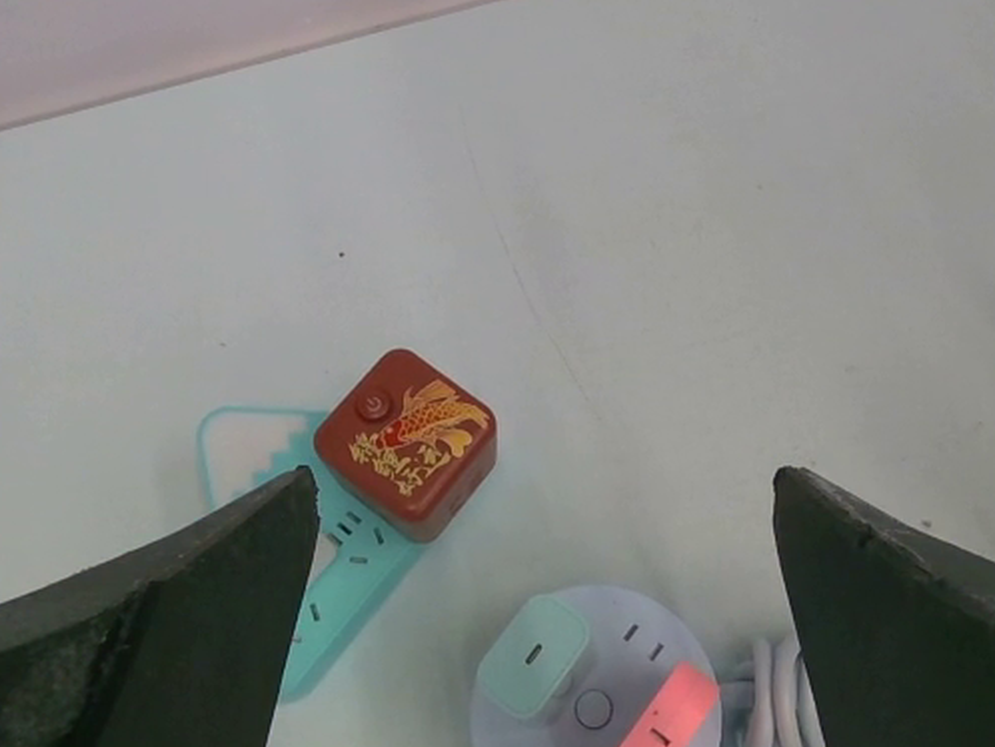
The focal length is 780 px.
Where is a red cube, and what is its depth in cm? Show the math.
Pixel: (410, 440)
Edges: (363, 501), (457, 384)
Size in pixels = √((457 - 363)² + (501 - 384)²) = 150 px
Real size ≈ 5.8 cm
Distance = focal length · real size / size in pixels = 780 · 5.8 / 150 = 30.2 cm
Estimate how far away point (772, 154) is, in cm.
47.7
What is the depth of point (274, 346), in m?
0.44
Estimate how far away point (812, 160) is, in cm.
47.2
